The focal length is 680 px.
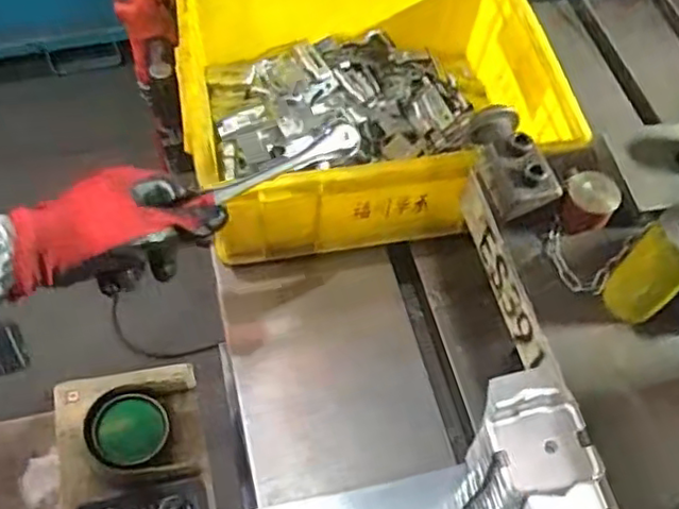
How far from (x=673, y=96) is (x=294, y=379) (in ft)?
2.065

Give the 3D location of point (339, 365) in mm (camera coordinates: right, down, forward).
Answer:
(0, 101, 617)

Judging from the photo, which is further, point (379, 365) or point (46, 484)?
point (46, 484)

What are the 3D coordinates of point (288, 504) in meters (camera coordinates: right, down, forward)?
(-0.040, 0.197, 0.532)

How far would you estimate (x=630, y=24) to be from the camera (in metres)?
0.868

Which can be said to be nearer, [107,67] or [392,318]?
[392,318]

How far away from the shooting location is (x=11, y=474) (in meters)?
1.360

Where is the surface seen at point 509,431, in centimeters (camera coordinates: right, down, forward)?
(10.2, 10.7, 40.7)

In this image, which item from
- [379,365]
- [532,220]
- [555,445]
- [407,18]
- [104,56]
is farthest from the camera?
[104,56]

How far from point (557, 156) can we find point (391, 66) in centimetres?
25.1

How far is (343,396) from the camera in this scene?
0.605 m

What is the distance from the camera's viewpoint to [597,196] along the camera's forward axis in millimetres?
515

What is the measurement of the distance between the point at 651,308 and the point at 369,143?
31.5 cm

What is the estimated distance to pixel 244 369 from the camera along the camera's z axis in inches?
23.58

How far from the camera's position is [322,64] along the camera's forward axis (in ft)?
2.361

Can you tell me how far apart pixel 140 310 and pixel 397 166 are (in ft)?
4.051

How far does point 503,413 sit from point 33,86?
2265mm

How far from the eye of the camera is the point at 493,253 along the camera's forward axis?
545mm

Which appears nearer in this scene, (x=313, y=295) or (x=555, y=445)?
(x=555, y=445)

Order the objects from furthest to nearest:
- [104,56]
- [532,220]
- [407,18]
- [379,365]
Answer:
1. [104,56]
2. [407,18]
3. [379,365]
4. [532,220]

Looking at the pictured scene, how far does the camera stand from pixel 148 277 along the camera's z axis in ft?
5.343

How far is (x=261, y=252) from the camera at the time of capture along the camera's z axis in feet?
2.118

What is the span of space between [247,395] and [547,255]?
278 millimetres
